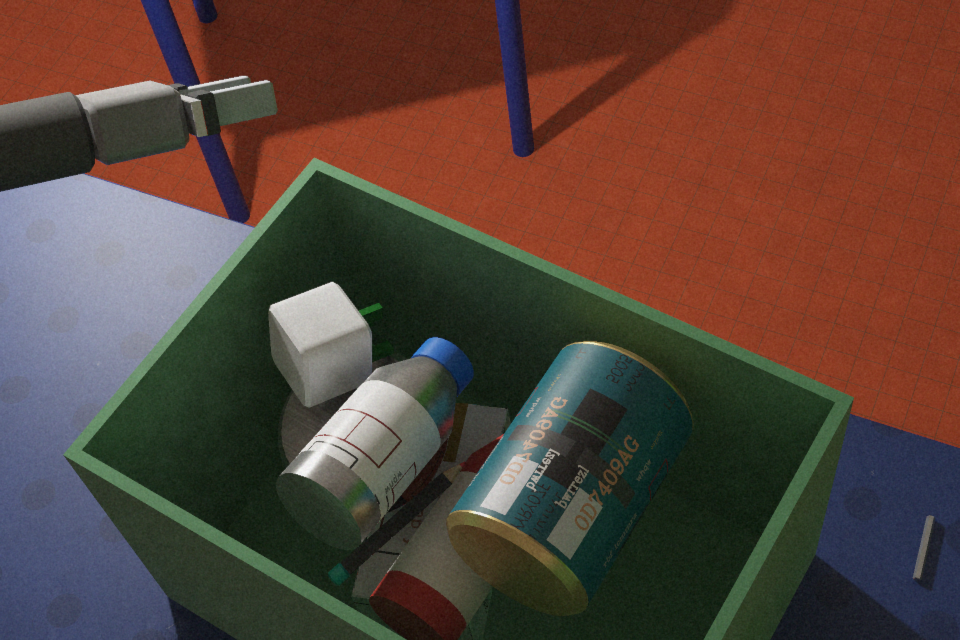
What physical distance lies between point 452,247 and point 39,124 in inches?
9.03

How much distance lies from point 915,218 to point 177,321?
4.065 feet

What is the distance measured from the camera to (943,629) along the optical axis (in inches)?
28.85

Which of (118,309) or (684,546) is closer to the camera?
(684,546)

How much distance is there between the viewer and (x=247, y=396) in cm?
76.0

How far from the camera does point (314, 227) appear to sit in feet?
2.453

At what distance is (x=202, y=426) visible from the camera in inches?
28.80

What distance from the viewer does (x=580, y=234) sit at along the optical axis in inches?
68.74

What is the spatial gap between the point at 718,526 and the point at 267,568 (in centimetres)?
28.1

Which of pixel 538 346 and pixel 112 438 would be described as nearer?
pixel 112 438

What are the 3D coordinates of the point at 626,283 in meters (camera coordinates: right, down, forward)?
(0.178, -0.044, 1.698)

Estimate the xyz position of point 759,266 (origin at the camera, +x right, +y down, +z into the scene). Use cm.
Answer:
(33.8, -6.5, 169.3)

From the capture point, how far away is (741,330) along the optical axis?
5.399 feet

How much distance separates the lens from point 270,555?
31.14 inches

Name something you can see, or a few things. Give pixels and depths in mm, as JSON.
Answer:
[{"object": "pencil", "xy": [394, 525], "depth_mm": 680}, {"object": "plug", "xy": [324, 343], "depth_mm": 678}]

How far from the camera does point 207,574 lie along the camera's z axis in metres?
0.674

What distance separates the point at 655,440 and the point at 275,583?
0.181m

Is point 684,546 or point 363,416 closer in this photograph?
point 363,416
